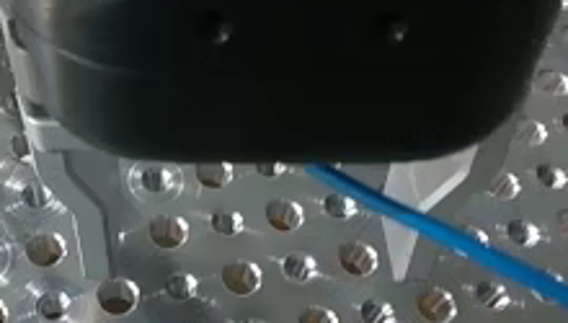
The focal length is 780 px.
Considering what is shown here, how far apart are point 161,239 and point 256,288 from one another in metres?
0.026

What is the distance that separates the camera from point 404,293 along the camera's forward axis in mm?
182

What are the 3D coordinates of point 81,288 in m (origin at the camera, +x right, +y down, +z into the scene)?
(-0.044, 0.028, 0.168)

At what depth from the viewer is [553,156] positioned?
0.213m

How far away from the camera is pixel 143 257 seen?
0.175 m

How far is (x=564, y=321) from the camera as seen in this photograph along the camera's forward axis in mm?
186

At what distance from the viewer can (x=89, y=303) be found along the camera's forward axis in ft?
0.544

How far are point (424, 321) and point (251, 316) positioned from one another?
1.55 inches

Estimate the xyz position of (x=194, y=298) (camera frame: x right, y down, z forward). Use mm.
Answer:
(-20, 30, 172)

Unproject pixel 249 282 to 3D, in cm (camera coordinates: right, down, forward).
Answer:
(-0.8, 2.8, 18.0)

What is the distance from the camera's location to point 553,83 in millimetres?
229

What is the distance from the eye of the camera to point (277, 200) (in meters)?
0.190

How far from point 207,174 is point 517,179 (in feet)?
0.257

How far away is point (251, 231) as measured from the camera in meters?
0.183

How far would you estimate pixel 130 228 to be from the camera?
7.00 inches

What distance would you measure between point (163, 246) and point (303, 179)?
0.038 m
